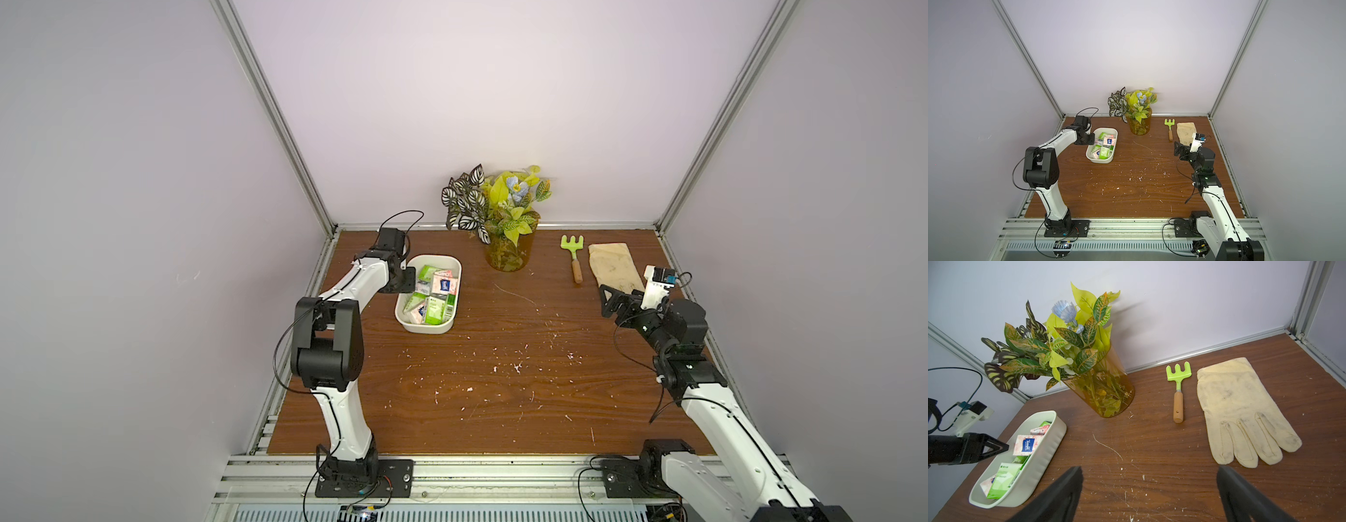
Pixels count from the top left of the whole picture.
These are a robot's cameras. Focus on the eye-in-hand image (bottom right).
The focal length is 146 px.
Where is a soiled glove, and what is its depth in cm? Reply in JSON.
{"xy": [1239, 410], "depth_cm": 30.4}
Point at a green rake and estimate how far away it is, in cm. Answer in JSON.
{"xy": [1179, 387], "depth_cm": 41.4}
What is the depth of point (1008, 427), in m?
0.719
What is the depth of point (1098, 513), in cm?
29.5
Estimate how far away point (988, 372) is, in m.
0.287
